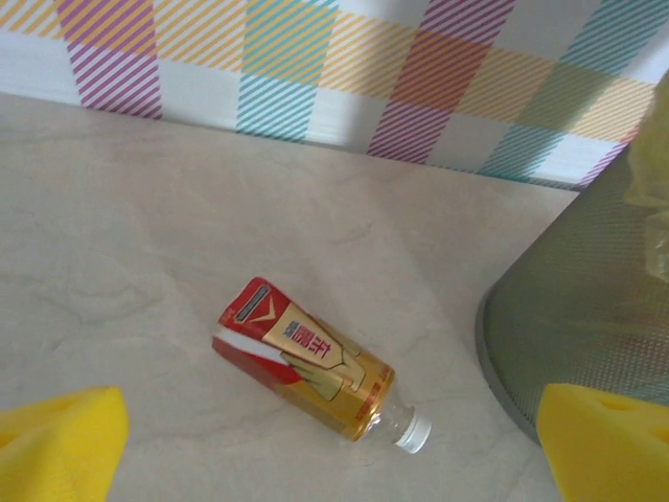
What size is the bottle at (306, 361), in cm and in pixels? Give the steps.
Physical size ≈ 18.0 cm
Edges: (228, 307), (424, 443)
Size in pixels = √((424 - 228)² + (443 - 307)²) = 239 px
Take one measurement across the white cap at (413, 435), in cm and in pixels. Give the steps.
Physical size ≈ 2.9 cm
Edges: (405, 450), (425, 417)
Size in pixels = √((425 - 405)² + (450 - 417)²) = 39 px
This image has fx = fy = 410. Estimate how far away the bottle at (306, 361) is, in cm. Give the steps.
Depth = focal length × physical size / size in pixels = 410 × 18.0 / 239 = 30.9 cm
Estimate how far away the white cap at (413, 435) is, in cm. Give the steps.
Depth = focal length × physical size / size in pixels = 410 × 2.9 / 39 = 30.5 cm
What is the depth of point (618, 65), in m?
0.475
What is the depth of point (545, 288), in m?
0.322
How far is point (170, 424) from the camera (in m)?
0.312
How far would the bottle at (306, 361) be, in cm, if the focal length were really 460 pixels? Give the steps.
Depth = focal length × physical size / size in pixels = 460 × 18.0 / 239 = 34.6 cm
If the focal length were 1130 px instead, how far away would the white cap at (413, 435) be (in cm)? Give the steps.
Depth = focal length × physical size / size in pixels = 1130 × 2.9 / 39 = 84.0 cm
